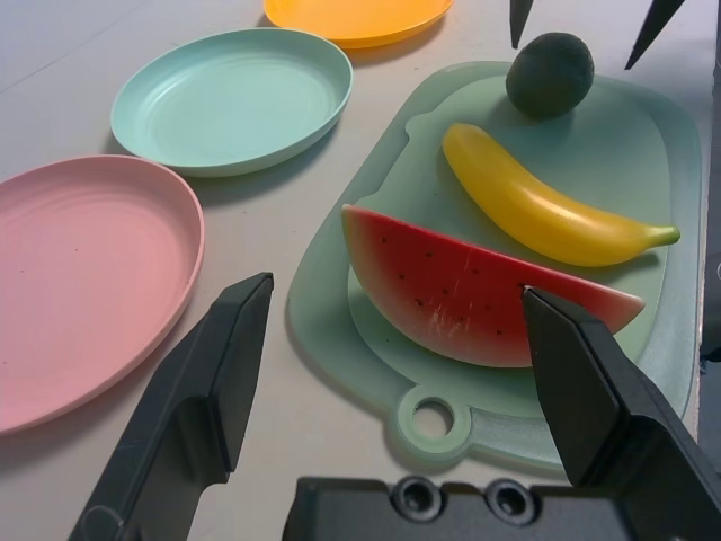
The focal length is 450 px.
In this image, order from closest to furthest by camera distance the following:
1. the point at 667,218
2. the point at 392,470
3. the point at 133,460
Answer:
the point at 133,460
the point at 392,470
the point at 667,218

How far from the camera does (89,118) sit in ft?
1.25

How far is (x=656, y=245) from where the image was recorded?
22.5 centimetres

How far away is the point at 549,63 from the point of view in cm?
29.9

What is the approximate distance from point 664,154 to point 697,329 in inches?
5.30

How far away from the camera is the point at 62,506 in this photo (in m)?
0.19

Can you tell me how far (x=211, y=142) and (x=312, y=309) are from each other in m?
0.18

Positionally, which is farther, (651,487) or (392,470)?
(392,470)

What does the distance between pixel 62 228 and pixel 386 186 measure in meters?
0.21

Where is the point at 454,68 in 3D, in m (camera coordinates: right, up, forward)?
(0.081, 0.174, 0.377)

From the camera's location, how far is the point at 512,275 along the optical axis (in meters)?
0.17

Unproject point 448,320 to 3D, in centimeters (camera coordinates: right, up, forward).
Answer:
(3.9, -2.1, 19.3)

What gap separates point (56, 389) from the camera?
0.715 feet

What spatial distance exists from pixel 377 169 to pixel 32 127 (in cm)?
31.0

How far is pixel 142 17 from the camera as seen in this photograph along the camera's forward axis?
495 mm

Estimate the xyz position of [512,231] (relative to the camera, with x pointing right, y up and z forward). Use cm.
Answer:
(8.4, 2.2, 24.5)

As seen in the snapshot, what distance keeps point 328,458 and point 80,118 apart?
36.5cm

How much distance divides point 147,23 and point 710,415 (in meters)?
0.59

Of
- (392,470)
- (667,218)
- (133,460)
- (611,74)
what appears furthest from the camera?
(611,74)

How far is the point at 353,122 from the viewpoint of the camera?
34.1cm

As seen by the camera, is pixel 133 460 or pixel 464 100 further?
pixel 464 100

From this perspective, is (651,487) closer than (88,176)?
Yes

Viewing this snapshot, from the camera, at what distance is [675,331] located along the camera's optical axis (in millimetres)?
215
